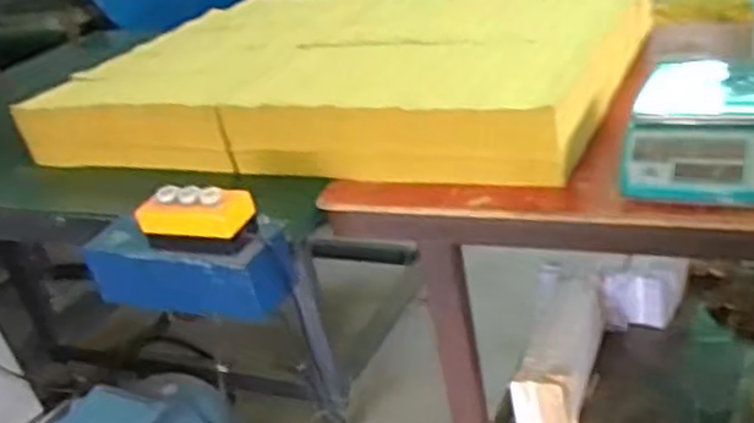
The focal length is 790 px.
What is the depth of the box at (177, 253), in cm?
114.7
